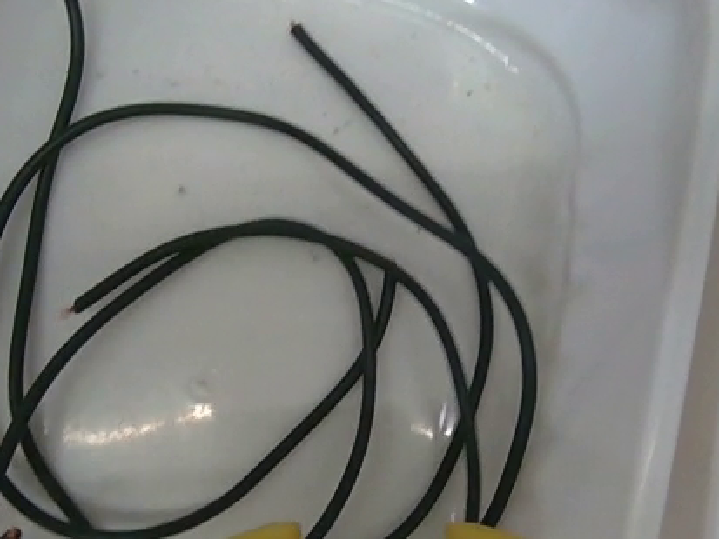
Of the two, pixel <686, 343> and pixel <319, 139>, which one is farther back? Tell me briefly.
Pixel <319, 139>.
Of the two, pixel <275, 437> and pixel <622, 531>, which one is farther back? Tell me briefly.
Pixel <275, 437>.
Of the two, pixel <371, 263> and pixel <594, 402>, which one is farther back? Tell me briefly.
Pixel <371, 263>.
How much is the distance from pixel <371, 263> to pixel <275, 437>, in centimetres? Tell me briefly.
Around 4.8 cm, point to point.
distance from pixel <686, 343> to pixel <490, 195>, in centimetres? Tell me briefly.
~7.3 cm
